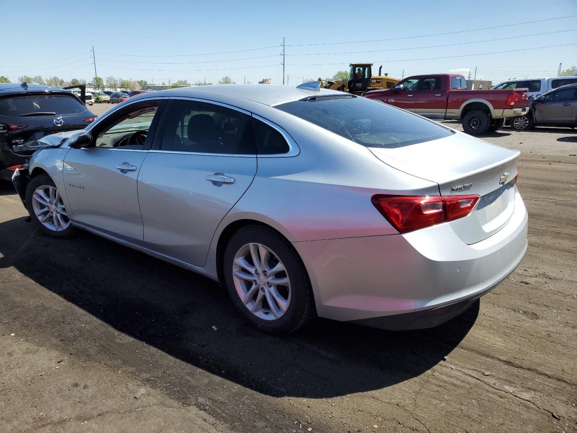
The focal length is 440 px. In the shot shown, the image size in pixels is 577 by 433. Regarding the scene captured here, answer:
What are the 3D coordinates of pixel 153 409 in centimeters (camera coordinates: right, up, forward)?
(-74, -107, 244)

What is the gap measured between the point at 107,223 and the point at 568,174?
25.5ft

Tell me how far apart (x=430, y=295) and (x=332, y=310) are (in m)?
0.61

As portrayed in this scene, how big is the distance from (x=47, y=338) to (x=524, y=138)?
14389mm

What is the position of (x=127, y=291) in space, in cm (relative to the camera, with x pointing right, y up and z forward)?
(-140, -65, 383)

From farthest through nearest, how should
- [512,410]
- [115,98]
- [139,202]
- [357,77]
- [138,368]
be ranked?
1. [115,98]
2. [357,77]
3. [139,202]
4. [138,368]
5. [512,410]

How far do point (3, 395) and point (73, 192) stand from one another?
2390 millimetres

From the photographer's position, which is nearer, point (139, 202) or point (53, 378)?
point (53, 378)

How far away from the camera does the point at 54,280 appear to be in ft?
13.2

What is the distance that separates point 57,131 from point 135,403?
240 inches

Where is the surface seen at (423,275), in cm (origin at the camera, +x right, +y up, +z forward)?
(73, -32, 238)

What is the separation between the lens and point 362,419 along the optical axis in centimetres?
232

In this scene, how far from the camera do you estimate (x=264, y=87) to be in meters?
3.66

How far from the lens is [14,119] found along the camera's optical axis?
6.90 meters

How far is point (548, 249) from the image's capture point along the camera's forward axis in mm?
4453

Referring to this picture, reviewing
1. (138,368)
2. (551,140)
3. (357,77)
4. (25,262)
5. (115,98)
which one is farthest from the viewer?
(115,98)

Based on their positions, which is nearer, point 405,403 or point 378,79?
point 405,403

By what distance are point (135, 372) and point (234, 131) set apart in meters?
1.76

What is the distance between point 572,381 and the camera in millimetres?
2555

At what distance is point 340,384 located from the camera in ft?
8.56

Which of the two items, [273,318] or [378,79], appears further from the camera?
[378,79]

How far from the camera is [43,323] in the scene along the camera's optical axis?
3.32 m

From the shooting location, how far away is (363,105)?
3.62 metres
